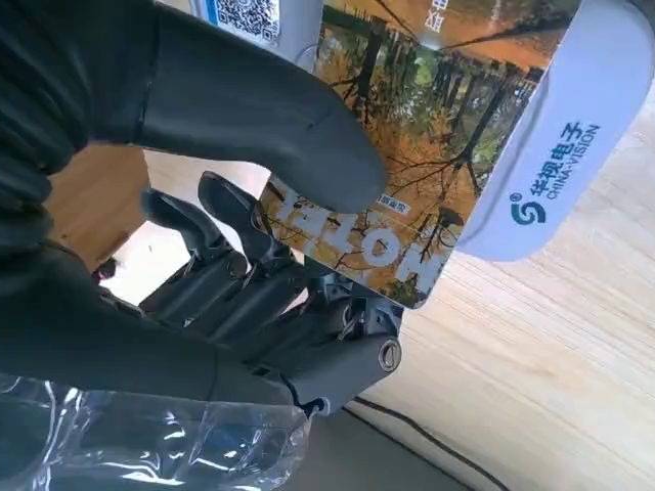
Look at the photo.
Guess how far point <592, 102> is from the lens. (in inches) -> 3.7
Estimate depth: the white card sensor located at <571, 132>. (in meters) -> 0.099
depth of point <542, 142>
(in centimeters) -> 10.4
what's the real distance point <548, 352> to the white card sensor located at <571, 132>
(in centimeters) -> 13.6
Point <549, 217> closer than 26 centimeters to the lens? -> Yes.
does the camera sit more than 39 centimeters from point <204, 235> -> No.
